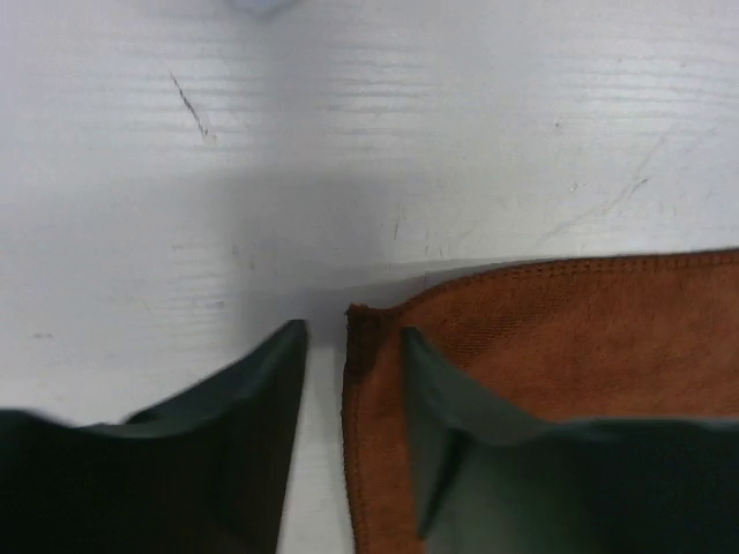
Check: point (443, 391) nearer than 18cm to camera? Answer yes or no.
yes
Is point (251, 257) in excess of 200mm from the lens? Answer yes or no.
no
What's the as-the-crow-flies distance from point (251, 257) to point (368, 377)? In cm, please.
about 6.0cm
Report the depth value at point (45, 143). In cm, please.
about 12.5cm
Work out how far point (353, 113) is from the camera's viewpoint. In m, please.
about 0.134m
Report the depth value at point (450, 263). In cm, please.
about 15.8cm
